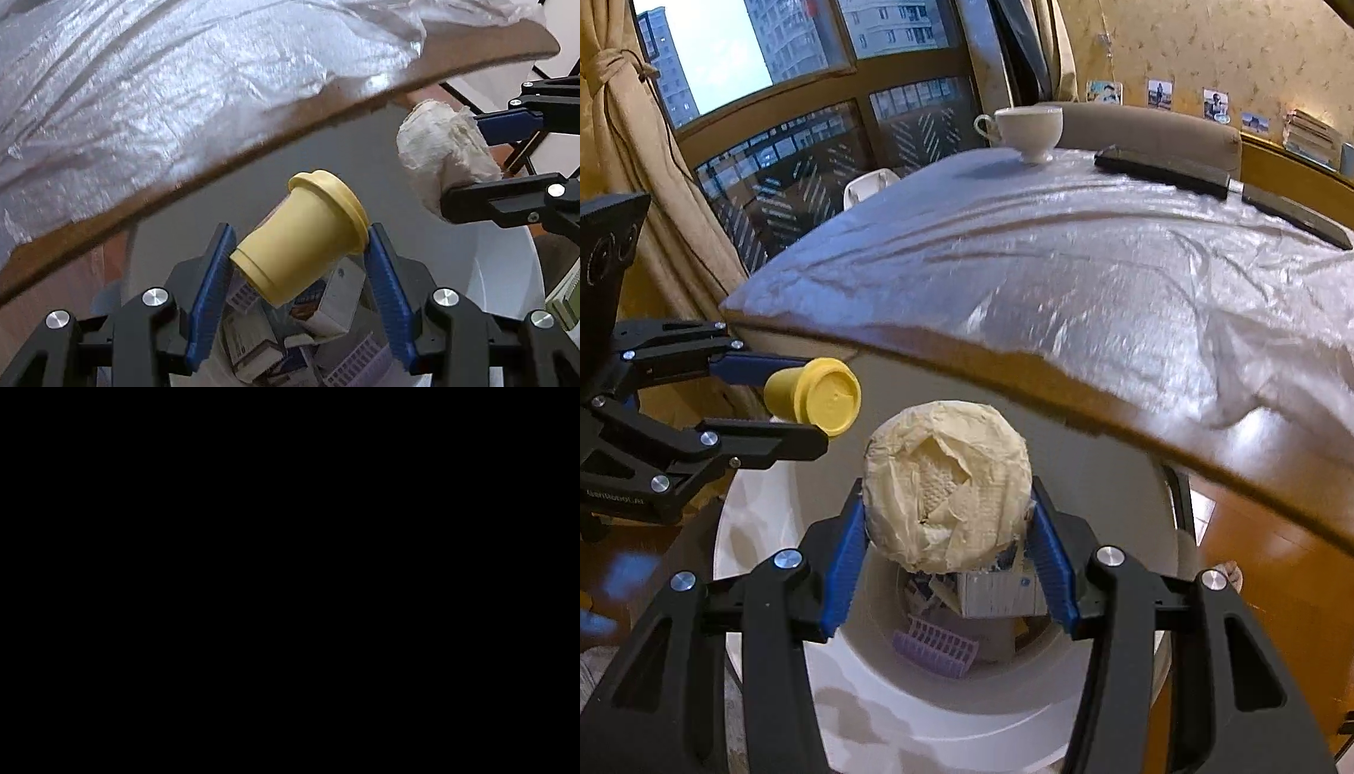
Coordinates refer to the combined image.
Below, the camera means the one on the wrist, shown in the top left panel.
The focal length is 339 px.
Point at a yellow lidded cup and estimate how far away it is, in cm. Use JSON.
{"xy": [301, 238], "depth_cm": 10.2}
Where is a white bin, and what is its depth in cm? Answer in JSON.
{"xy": [471, 267], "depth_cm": 26.3}
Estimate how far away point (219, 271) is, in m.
0.095
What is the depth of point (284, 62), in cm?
20.2
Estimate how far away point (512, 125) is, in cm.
15.6
